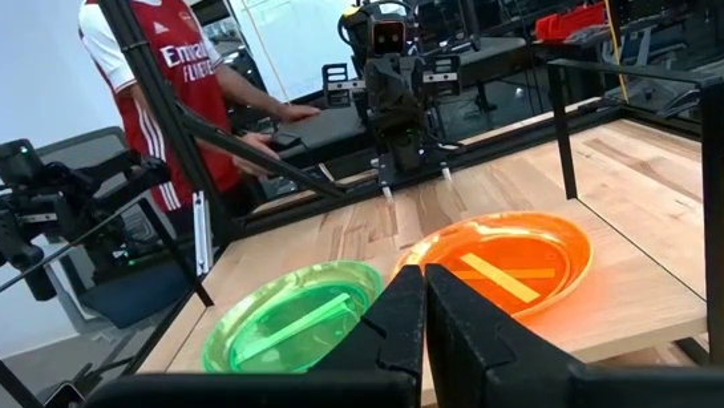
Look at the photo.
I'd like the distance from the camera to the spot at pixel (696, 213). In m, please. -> 0.404 meters
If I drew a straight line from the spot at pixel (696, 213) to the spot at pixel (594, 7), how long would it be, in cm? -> 257.9 centimeters
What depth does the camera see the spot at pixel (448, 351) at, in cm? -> 7.8 centimeters
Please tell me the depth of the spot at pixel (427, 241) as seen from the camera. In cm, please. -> 41.0 centimeters
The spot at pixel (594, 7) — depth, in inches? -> 96.9 inches
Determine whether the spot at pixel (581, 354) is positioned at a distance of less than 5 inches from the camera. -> no
